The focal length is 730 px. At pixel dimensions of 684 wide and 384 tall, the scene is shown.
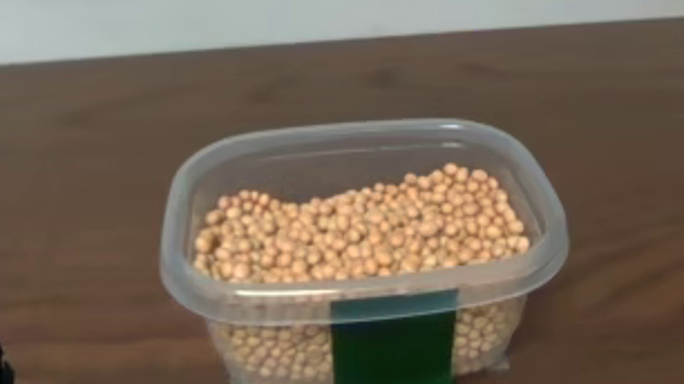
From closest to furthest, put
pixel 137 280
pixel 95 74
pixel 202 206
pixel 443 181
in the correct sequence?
pixel 202 206, pixel 443 181, pixel 137 280, pixel 95 74

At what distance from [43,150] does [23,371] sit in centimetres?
20.0

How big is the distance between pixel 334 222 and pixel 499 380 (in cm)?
9.8

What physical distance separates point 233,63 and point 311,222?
11.63 inches

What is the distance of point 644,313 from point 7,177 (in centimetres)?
37.8

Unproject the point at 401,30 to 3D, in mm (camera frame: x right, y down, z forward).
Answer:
(52, -141, 619)

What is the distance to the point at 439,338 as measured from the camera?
10.91 inches

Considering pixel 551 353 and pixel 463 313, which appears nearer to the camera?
pixel 463 313

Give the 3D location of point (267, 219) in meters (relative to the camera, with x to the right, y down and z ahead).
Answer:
(-0.033, 0.012, 0.331)

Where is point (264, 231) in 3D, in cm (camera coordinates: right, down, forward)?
(-3.4, 1.7, 32.5)

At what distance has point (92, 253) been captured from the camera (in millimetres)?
395

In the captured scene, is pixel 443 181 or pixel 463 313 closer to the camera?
pixel 463 313

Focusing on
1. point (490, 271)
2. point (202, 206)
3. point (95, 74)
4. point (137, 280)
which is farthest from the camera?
point (95, 74)

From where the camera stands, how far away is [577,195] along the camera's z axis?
1.390 ft

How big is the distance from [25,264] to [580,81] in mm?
400

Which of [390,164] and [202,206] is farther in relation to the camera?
[390,164]

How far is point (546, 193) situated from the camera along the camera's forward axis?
29.4cm

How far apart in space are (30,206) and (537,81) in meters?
0.362

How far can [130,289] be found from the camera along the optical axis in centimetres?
37.0

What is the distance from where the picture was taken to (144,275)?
0.378m

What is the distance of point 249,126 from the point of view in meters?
0.502

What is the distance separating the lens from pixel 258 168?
341mm

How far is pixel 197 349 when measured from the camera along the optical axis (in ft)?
1.100
